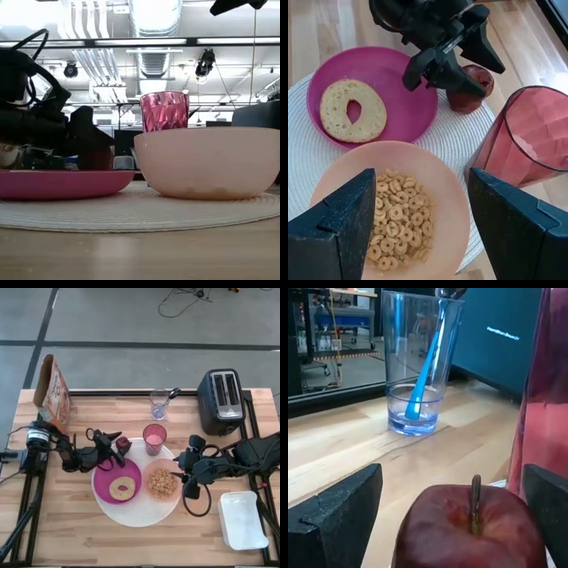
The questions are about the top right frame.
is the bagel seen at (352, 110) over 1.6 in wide yes
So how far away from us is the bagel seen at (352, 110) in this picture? Depth: 38 cm.
